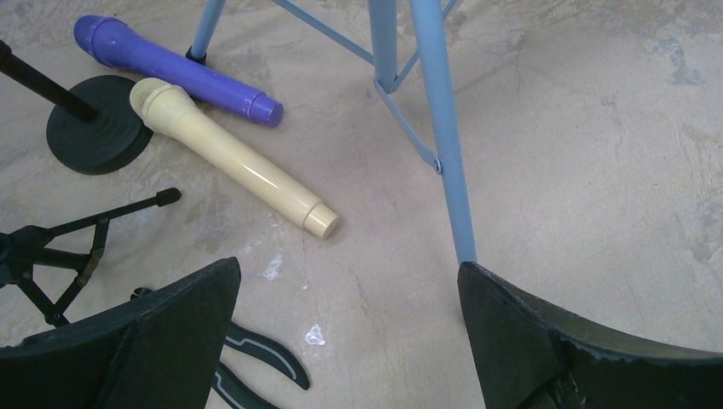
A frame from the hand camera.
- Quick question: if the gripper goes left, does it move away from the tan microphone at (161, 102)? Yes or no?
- no
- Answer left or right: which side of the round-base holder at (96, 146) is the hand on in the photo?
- right
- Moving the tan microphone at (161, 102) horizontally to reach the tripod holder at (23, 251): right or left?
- left
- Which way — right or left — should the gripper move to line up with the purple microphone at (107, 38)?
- left
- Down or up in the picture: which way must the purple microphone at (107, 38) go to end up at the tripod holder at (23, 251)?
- down
